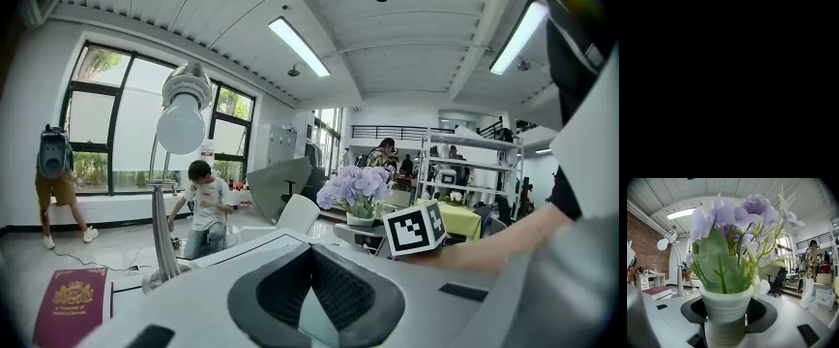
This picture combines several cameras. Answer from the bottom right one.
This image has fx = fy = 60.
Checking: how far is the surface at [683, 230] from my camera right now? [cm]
About 202.2 centimeters from the camera.

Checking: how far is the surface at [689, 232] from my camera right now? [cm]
About 225.8 centimeters from the camera.

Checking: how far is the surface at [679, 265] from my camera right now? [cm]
About 28.1 centimeters from the camera.

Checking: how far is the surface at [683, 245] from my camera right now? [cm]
About 228.4 centimeters from the camera.

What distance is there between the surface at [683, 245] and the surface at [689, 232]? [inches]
That's roughly 30.1 inches.

